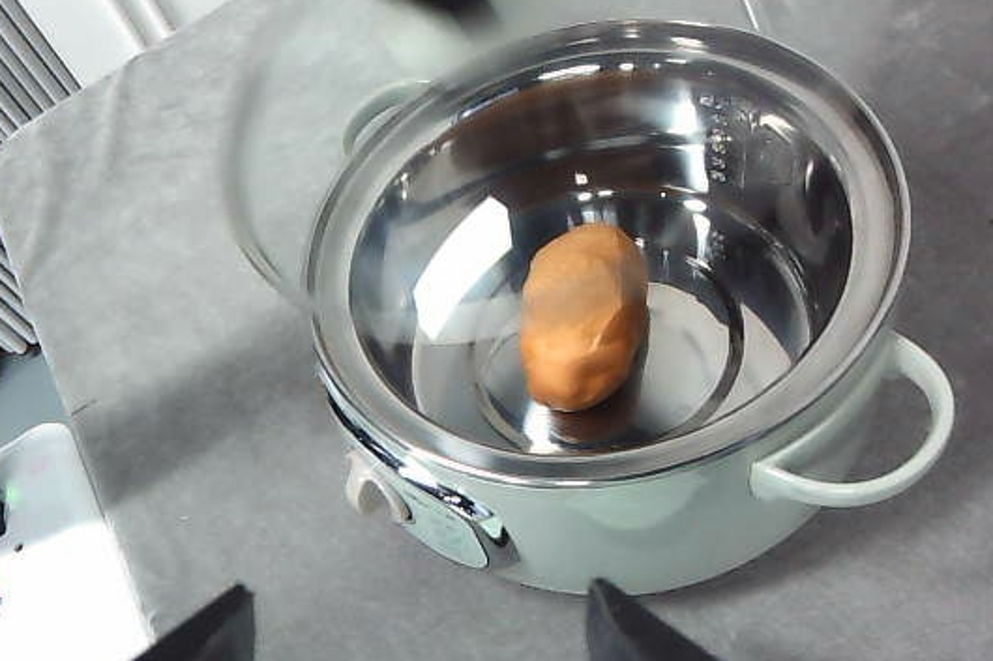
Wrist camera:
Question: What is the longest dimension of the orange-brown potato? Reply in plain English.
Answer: Estimated 83 millimeters.

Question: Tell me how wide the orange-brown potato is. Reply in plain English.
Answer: 56 millimeters

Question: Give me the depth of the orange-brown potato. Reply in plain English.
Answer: Maybe 369 millimeters.

